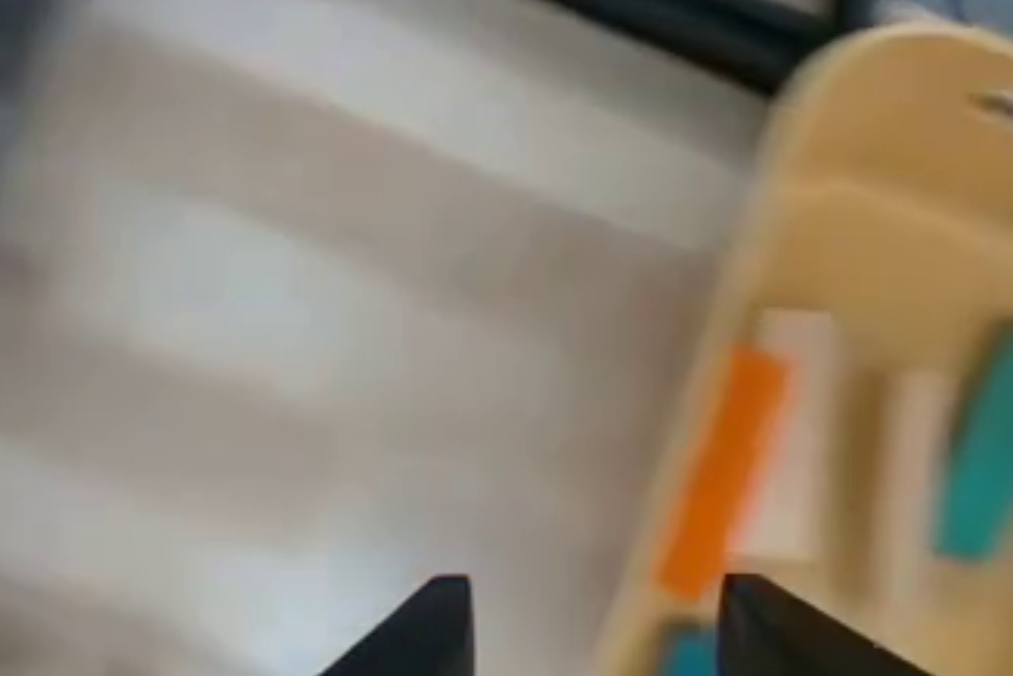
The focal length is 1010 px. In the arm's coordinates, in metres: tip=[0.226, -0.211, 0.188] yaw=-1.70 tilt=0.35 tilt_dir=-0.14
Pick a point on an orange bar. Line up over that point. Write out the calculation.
Orange bar: at (757, 370)
Where the gripper would land: (557, 516)
Offset right in the picture ≈ 0.059 m
Offset up in the picture ≈ 0.044 m
Picture right, in the arm's axes = (cos(yaw), sin(yaw)) = (cos(-1.70), sin(-1.70)) = (-0.129, -0.992)
Picture up, in the arm's axes = (-sin(yaw), cos(yaw)) = (0.992, -0.129)
Move = offset right * picture right + offset up * picture up = 0.059 * (-0.129, -0.992) + 0.044 * (0.992, -0.129) = (0.036, -0.064) m
Target = tip + move = (0.226, -0.211) + (0.036, -0.064) = (0.262, -0.275) m
Length of the move = sqrt(0.036^2 + (-0.064)^2) = 0.073 m
Already lined up (within 0.02 m)? 0.073 >= 0.02, so no
